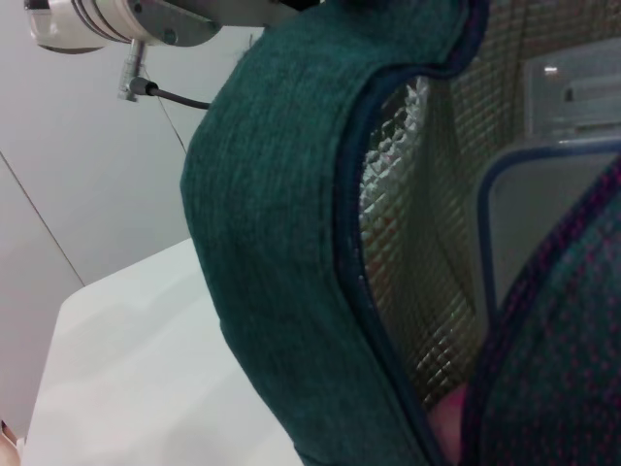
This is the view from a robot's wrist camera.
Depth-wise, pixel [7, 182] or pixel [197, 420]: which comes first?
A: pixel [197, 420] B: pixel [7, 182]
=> A
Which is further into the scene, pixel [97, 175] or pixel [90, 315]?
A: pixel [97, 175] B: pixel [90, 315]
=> A
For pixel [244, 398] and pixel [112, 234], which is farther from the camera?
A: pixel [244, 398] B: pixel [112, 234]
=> B
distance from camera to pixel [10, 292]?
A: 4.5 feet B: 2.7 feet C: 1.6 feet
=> A
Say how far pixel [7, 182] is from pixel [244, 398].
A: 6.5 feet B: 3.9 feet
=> B
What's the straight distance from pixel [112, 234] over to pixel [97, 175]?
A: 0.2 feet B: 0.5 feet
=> B
